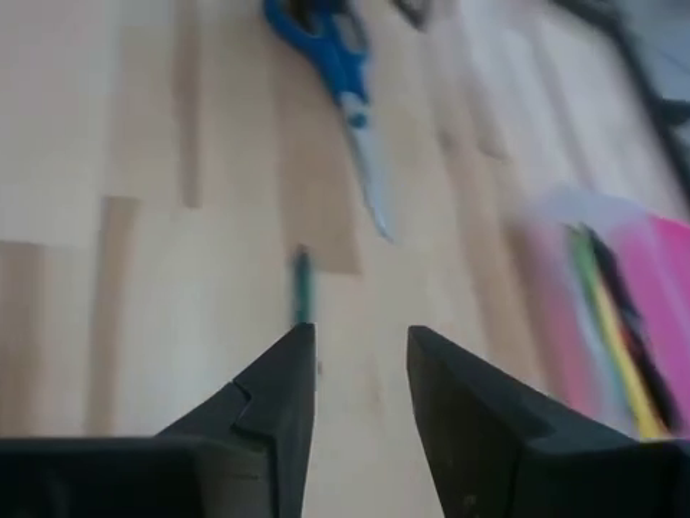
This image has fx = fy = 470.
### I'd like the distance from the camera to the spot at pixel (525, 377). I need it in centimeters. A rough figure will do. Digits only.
30

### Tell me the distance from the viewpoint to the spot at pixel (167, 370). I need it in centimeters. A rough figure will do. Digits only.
19

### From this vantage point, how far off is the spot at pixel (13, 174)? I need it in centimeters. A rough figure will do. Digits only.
18

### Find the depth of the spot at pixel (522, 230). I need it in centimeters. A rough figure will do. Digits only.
35

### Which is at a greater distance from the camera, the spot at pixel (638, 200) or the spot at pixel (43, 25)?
spot at pixel (638, 200)

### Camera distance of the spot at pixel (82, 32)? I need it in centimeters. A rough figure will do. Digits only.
22

